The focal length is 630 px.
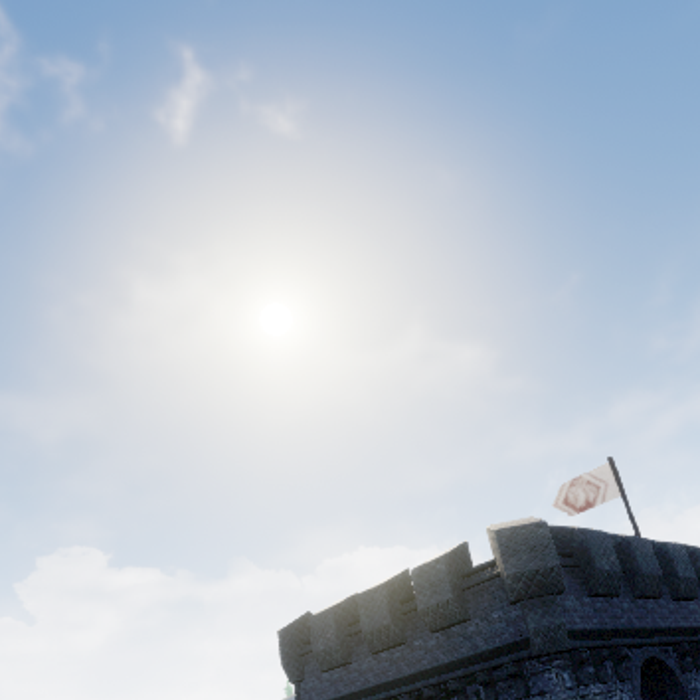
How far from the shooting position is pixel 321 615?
19.8 m

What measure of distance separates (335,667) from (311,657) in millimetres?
1643

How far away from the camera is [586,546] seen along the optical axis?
1631 centimetres

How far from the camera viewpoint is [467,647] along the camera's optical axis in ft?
51.4

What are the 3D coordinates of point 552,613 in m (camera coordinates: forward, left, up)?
(14.42, -5.00, -6.62)

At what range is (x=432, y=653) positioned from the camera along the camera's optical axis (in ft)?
54.2

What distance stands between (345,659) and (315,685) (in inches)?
84.6

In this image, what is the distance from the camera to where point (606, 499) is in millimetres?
23744

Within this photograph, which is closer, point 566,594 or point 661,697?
point 566,594

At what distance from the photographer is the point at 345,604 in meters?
19.9

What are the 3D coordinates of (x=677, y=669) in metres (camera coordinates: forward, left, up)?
(17.48, -10.00, -9.88)

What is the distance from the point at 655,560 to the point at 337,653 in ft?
34.0

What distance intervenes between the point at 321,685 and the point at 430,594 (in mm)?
6225

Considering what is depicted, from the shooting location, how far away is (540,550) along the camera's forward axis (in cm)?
1504

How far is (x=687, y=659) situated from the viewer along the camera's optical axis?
60.2 feet

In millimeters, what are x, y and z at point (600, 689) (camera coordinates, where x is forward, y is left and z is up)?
(14798, -6465, -8864)

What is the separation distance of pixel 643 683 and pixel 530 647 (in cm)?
672

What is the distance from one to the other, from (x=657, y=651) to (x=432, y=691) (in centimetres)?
700

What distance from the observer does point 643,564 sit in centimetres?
1765
